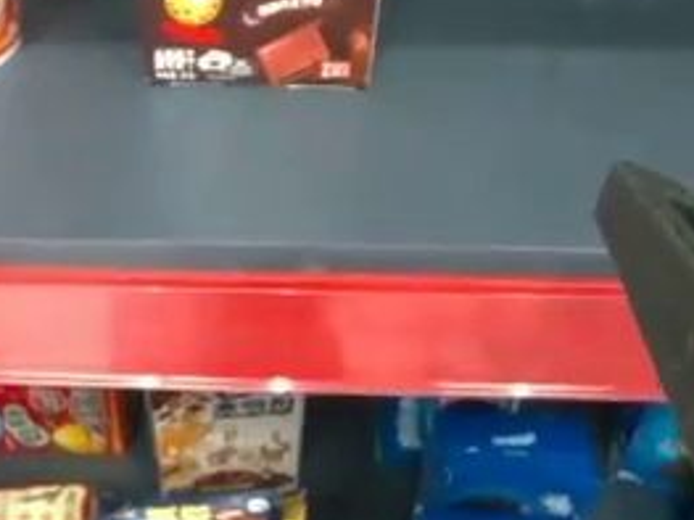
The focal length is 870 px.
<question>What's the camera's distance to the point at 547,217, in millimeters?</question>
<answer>303 millimeters</answer>
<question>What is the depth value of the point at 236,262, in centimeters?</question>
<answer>28.4 centimeters</answer>
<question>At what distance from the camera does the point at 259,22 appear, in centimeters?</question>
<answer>32.6 centimeters</answer>
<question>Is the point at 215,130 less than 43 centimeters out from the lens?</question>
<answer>yes</answer>
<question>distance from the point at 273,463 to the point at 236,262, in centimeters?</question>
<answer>38.3 centimeters</answer>
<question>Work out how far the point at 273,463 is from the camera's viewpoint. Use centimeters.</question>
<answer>63.8 centimeters</answer>
